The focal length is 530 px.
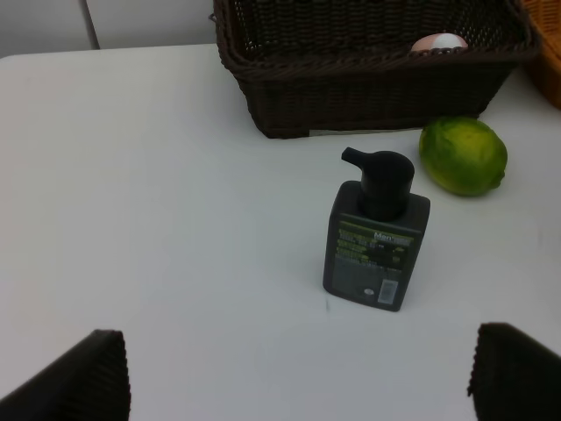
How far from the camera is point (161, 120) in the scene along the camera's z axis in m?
0.55

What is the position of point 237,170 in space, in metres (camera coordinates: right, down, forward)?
(-0.046, -0.041, 0.510)

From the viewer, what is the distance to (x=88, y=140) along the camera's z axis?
1.746 feet

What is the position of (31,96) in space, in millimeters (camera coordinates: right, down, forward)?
(-271, -125, 574)

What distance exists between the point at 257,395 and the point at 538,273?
0.814 ft

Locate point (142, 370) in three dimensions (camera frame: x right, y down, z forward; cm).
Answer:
(-10.1, 11.1, 38.0)

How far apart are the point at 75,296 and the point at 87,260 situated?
3.3 centimetres

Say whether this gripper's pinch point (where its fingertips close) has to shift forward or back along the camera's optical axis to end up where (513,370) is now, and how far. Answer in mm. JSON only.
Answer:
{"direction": "back", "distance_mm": 20}

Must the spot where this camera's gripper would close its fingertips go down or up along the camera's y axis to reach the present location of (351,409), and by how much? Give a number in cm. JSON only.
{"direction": "down", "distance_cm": 10.3}

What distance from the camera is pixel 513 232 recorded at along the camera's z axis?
46.5 cm

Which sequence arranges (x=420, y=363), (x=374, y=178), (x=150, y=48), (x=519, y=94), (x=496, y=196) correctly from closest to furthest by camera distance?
(x=374, y=178) → (x=420, y=363) → (x=496, y=196) → (x=519, y=94) → (x=150, y=48)

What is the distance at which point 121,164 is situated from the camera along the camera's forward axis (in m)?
0.51

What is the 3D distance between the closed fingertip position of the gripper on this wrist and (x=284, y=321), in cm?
28.8

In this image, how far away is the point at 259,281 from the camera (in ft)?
1.41

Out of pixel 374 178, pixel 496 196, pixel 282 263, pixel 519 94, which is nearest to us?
pixel 374 178

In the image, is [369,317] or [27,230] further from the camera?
[27,230]

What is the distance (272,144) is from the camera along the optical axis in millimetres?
535

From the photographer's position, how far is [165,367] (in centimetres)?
38.2

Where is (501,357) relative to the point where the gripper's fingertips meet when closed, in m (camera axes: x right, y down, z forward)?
(0.040, -0.001, -0.015)

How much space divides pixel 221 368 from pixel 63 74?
1.307ft

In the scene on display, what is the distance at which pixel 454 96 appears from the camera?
20.31 inches

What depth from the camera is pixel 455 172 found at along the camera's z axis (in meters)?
0.47

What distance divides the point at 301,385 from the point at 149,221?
0.20m

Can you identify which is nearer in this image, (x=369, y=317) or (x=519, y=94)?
(x=369, y=317)

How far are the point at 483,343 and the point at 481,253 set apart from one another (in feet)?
1.17

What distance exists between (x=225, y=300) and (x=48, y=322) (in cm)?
13.3

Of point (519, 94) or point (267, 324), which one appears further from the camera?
point (519, 94)
